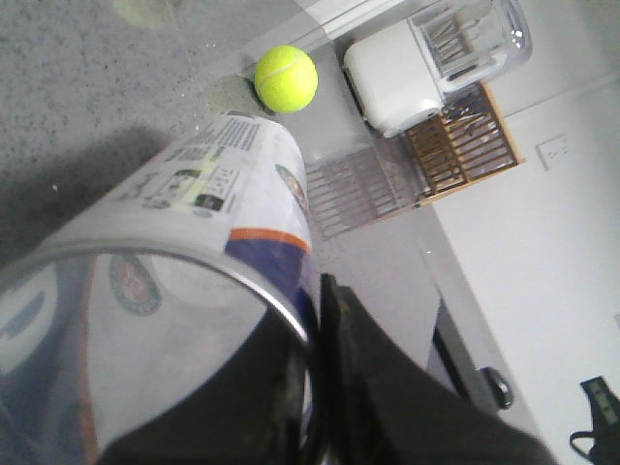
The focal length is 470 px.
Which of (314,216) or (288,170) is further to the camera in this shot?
(314,216)

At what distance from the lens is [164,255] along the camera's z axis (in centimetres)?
9.4

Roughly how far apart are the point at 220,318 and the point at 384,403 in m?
0.11

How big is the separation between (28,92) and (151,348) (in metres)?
0.14

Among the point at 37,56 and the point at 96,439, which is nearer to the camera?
the point at 96,439

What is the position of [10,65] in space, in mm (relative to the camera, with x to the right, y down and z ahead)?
(-133, -64, 212)

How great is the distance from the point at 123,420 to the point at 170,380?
16 millimetres

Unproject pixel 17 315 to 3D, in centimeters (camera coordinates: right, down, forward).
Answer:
(-7.0, 2.5, 11.5)

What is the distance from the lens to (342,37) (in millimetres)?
1050

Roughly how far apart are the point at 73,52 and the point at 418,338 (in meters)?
0.59

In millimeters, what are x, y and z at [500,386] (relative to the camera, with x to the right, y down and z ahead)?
(411, 380, 1040)

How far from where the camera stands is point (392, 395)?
0.07m

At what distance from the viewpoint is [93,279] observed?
0.456ft

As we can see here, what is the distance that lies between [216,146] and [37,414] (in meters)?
0.10

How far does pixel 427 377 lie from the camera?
78 millimetres

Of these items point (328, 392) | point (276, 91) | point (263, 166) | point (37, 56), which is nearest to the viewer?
point (328, 392)

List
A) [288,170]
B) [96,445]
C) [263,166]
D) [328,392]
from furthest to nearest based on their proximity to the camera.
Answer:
[288,170], [263,166], [96,445], [328,392]

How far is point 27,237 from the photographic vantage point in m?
0.19

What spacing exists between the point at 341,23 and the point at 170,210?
99.1 cm

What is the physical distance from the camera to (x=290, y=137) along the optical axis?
23.7cm

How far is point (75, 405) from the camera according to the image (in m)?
0.13

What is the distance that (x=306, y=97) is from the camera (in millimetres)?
480
